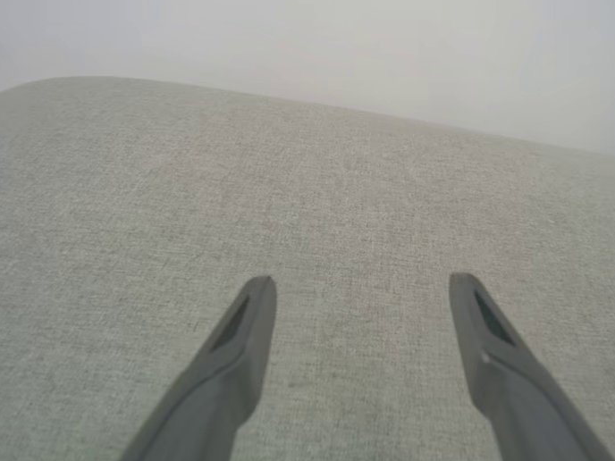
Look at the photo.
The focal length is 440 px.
Report the depth value at point x=501, y=331.
a: 3.1 cm b: 5.0 cm c: 8.1 cm
Answer: c: 8.1 cm
Not the pixel distance, the real one: how far is point x=239, y=163 from point x=588, y=298?
a: 22.5 cm b: 11.0 cm c: 5.4 cm
Answer: a: 22.5 cm
Please report the distance between the lens and point x=588, y=298.
a: 67.0 cm b: 37.5 cm c: 21.0 cm
Answer: c: 21.0 cm
For my depth test, please say which of point x=587, y=356 and point x=239, y=163 is the farther object.
a: point x=587, y=356 b: point x=239, y=163
Answer: b: point x=239, y=163
